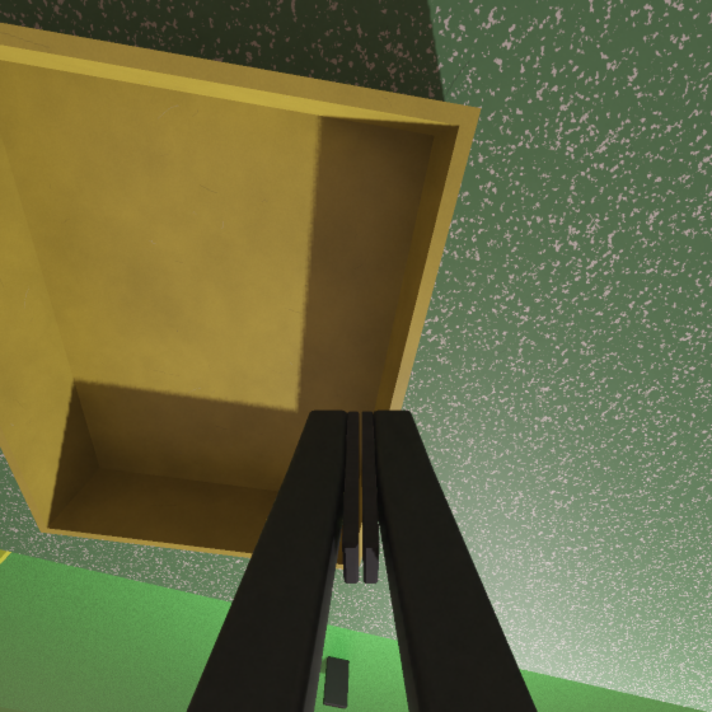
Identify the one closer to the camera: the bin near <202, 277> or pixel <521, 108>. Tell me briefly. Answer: Pixel <521, 108> is closest.
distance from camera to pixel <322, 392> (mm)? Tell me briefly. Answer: Looks like 257 mm.
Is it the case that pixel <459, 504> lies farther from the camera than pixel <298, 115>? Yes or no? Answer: yes
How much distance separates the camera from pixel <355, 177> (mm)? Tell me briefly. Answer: Pixel <355, 177> sits about 188 mm away.
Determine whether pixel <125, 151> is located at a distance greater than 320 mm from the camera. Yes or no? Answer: no
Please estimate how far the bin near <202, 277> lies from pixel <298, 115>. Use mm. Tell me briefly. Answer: Somewhere around 107 mm.
